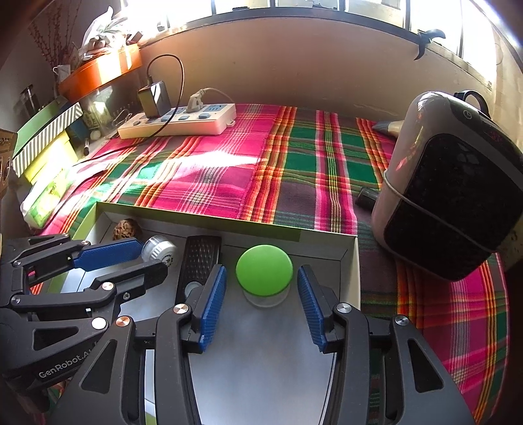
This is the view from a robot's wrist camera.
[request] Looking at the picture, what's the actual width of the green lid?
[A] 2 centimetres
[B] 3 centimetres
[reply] B
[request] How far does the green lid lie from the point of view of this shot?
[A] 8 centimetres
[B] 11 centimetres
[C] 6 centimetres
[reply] B
